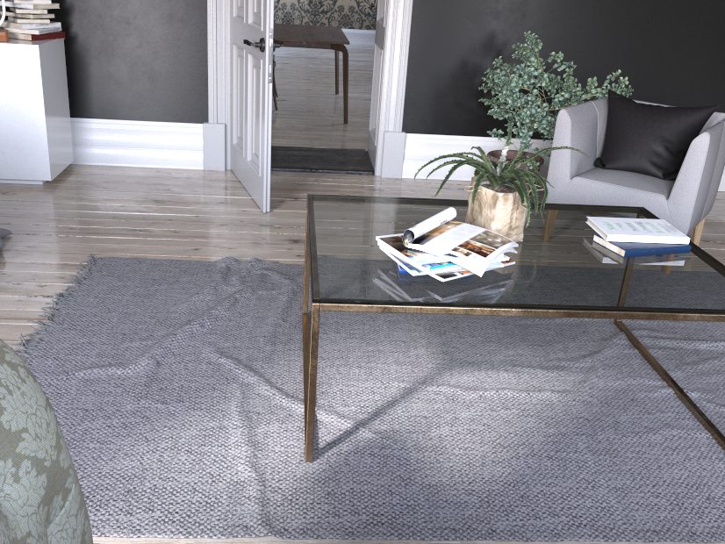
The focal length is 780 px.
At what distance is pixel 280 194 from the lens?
5204 millimetres

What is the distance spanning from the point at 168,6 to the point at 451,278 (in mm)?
3777

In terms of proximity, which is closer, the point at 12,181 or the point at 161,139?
the point at 12,181

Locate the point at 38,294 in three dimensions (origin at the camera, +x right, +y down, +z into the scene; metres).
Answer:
(-1.46, 0.10, 3.48)

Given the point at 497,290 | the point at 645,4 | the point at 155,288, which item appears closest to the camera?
the point at 497,290

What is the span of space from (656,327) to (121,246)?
8.86 feet

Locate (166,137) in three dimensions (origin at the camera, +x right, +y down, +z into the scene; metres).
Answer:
(-1.40, -0.96, 5.58)

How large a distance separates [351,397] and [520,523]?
81cm

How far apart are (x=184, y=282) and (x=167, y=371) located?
2.83ft

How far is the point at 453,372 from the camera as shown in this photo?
3042 millimetres

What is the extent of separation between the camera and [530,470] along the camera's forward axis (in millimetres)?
2470

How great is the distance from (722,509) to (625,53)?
408 centimetres

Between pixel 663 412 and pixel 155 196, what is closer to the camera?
pixel 663 412

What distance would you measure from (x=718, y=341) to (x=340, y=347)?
1.67 meters

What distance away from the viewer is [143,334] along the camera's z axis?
3167mm

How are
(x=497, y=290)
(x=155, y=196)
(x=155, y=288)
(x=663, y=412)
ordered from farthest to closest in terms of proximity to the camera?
(x=155, y=196) → (x=155, y=288) → (x=663, y=412) → (x=497, y=290)

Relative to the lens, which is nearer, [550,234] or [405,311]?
[405,311]

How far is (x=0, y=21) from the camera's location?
4758 millimetres

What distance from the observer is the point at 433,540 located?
214 centimetres

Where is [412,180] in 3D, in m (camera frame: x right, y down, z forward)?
(0.37, -0.68, 5.77)

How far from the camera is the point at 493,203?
272 cm

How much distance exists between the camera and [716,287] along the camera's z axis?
253 cm

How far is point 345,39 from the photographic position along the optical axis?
763 cm
